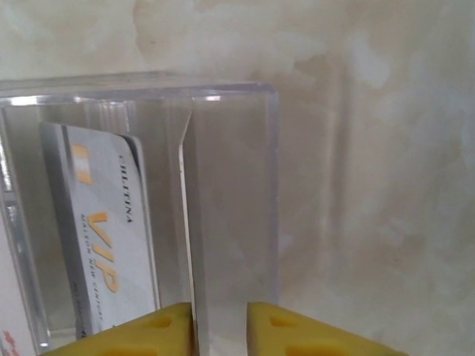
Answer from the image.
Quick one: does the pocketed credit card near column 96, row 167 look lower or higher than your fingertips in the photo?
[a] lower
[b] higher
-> b
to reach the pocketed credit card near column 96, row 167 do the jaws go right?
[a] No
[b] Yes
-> a
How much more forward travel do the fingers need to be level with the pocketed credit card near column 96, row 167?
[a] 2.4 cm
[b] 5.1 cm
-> a
